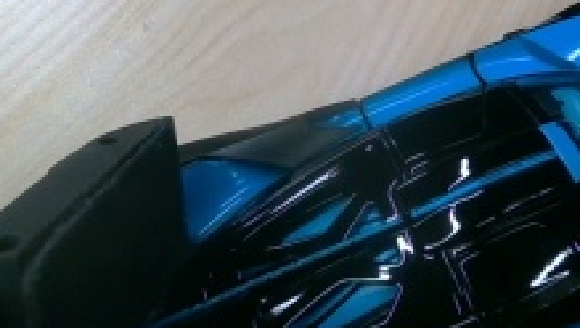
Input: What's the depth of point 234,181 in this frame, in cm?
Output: 9.3 cm
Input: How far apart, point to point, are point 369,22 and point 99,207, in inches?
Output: 4.0 in
